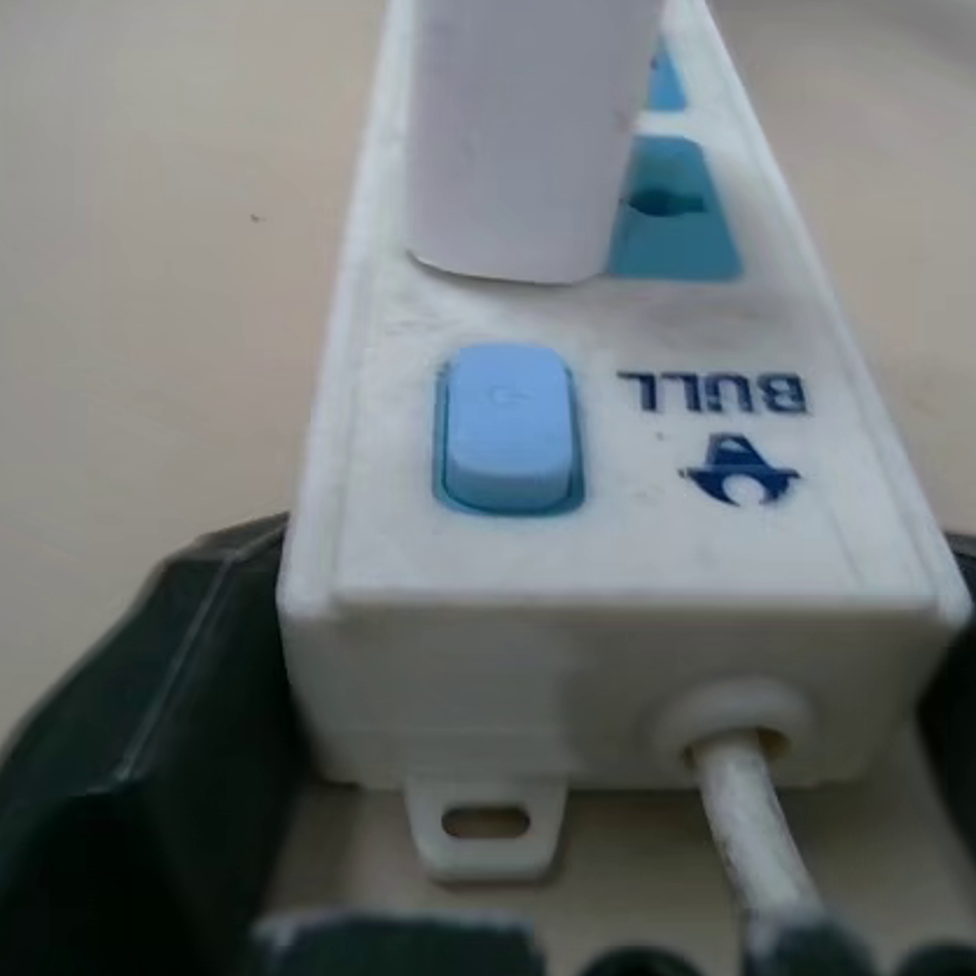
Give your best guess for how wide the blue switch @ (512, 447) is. About 1.1 cm
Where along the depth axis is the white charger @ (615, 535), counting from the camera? About 7.3 cm
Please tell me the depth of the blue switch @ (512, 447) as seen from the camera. About 7.4 cm
